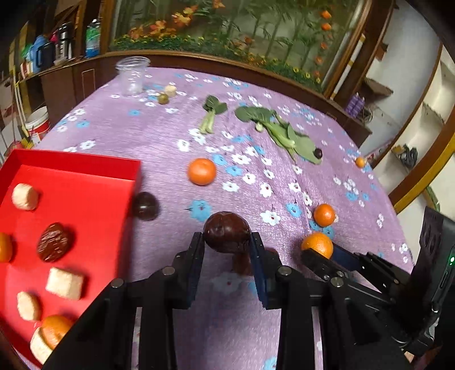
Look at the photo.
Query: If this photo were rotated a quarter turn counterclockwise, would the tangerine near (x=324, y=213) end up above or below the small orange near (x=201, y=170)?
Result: Above
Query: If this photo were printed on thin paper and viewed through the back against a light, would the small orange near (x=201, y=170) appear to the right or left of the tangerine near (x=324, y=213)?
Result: Right
